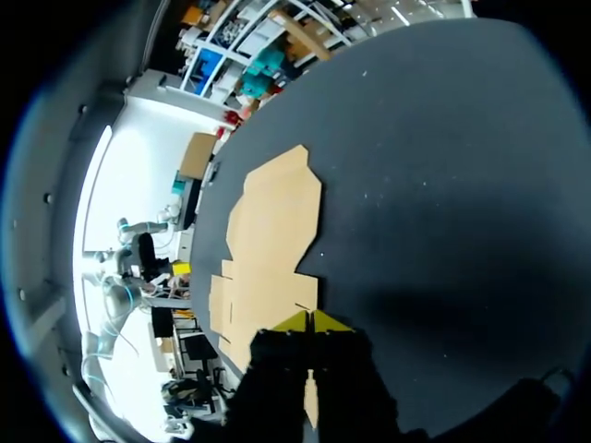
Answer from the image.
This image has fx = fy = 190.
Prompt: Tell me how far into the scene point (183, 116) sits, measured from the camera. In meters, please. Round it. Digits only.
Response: 2.38

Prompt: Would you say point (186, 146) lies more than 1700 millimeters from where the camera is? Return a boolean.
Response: True

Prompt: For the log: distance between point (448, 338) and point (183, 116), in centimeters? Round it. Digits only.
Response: 393

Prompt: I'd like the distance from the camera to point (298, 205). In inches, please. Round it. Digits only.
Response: 10

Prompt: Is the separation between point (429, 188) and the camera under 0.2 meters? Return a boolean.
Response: True

